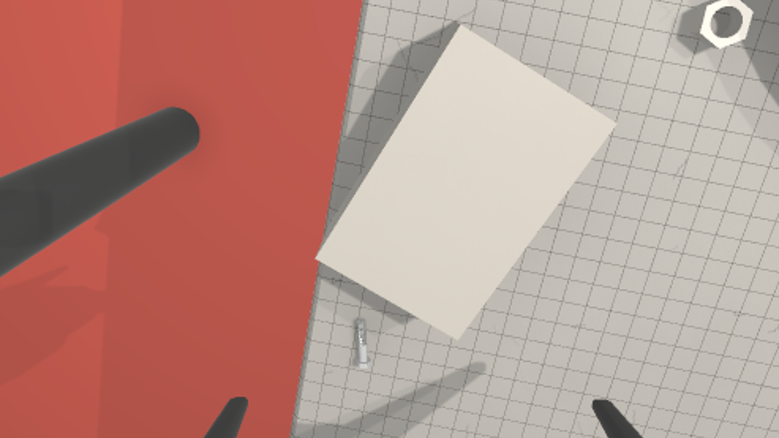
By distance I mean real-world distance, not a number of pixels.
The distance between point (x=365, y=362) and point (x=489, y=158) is 90 mm.
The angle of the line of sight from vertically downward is 21°.
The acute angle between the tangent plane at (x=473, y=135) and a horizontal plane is 0°.
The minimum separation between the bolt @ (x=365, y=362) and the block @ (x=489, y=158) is 23 mm.
